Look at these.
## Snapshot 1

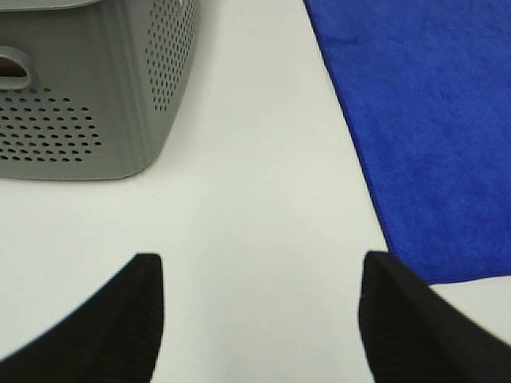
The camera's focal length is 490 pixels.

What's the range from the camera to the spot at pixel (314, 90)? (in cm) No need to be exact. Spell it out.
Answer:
fifty-two centimetres
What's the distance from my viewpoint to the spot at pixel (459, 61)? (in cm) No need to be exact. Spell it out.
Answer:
fifty-five centimetres
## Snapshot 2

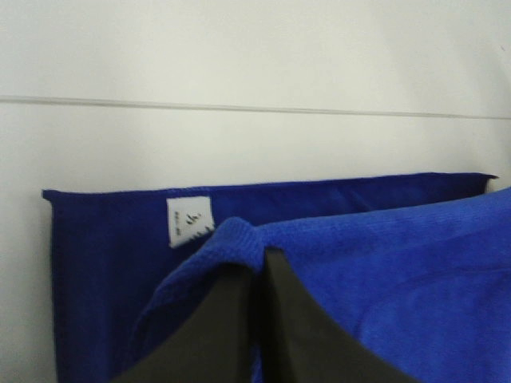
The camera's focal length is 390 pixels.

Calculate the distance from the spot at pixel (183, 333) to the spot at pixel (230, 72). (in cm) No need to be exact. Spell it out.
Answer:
twenty-three centimetres
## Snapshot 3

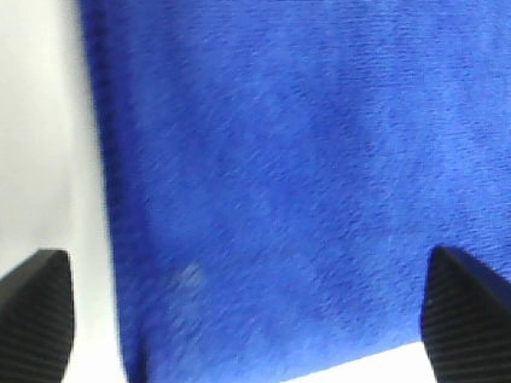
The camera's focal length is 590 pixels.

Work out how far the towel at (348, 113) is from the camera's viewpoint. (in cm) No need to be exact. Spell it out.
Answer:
seventeen centimetres
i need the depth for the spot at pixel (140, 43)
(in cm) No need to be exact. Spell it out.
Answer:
fourteen centimetres
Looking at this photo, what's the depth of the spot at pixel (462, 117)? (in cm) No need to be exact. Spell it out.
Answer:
eighteen centimetres
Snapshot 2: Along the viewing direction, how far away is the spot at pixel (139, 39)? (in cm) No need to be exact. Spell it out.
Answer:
twenty-six centimetres
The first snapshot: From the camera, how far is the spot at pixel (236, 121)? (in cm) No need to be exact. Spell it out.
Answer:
forty-nine centimetres
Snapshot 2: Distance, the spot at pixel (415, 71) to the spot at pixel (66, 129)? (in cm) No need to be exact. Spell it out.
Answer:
thirty centimetres
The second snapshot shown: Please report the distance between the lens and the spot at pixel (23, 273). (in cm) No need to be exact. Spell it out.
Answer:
eighteen centimetres
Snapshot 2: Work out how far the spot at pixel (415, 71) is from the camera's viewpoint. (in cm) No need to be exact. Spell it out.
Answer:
thirty-seven centimetres
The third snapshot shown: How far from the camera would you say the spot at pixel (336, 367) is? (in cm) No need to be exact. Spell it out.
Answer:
eighteen centimetres
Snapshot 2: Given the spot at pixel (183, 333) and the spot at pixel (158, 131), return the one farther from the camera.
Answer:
the spot at pixel (158, 131)
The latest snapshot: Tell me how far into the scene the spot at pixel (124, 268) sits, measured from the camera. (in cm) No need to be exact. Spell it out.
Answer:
fifteen centimetres
